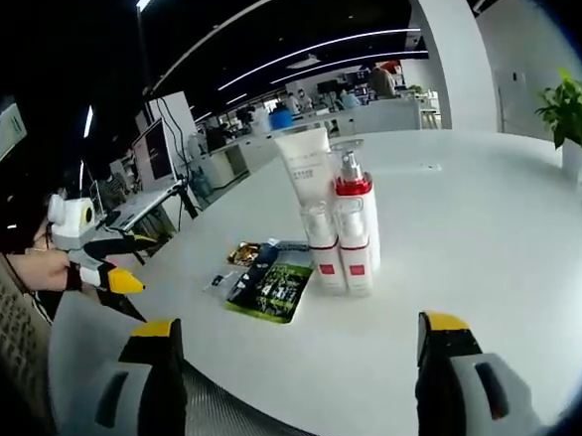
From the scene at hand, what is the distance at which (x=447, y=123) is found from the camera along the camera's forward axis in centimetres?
188.5

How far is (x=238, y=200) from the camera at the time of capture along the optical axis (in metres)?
0.664

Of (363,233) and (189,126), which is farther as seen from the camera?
(189,126)

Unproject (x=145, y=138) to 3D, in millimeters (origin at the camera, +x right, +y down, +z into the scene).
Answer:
(-561, -310, 620)

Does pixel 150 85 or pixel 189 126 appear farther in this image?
pixel 189 126

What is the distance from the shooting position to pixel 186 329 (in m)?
0.257

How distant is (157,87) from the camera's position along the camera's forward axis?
2.938 meters

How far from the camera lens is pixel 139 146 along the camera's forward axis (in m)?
0.662

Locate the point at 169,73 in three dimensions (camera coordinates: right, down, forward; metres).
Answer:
(-2.229, -2.630, 2.638)

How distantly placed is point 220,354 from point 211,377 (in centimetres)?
3.6

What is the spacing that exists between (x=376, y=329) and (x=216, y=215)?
0.553 m

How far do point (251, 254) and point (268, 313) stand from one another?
14.6 centimetres

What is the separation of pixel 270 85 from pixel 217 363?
18.639 feet

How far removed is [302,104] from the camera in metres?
4.830

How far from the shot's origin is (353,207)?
0.586ft

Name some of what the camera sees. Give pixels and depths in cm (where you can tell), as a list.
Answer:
- red-capped pump bottle (356, 221): 17.9 cm
- tall white tube (306, 172): 22.6 cm
- white round table (480, 246)
- potted plant (570, 112)
- green-black pouch (271, 286): 28.5 cm

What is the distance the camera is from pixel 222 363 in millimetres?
197

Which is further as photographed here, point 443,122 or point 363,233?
point 443,122
